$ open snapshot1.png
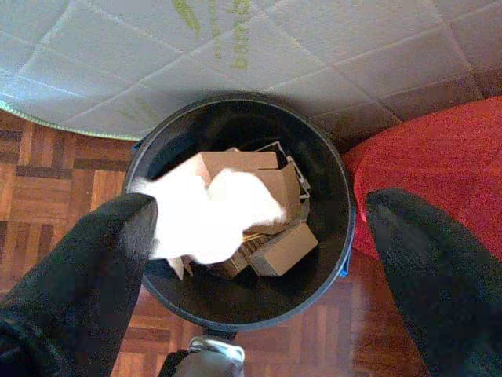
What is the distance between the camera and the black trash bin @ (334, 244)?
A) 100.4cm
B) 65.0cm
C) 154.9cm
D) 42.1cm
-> D
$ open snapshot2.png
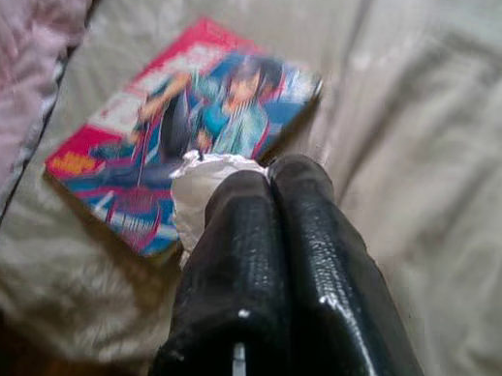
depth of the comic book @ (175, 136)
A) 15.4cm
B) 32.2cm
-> B
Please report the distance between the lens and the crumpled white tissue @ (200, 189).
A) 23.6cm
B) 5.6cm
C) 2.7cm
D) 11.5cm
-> D
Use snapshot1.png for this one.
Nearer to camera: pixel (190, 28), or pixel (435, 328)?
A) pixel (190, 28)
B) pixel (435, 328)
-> B
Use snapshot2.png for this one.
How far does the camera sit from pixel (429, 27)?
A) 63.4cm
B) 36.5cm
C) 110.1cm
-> B
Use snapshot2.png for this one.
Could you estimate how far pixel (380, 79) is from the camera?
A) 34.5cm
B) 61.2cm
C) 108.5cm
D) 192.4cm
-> A
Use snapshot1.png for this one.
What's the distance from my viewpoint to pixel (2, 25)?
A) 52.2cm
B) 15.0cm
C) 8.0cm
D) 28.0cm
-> D
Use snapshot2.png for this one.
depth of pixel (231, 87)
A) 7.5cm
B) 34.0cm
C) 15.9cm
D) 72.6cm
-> B
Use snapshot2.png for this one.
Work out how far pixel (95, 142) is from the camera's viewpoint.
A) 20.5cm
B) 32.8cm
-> B
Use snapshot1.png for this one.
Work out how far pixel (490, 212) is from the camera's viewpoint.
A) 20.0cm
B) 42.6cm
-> A
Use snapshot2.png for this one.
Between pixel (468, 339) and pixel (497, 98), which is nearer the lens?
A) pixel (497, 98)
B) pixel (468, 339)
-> B
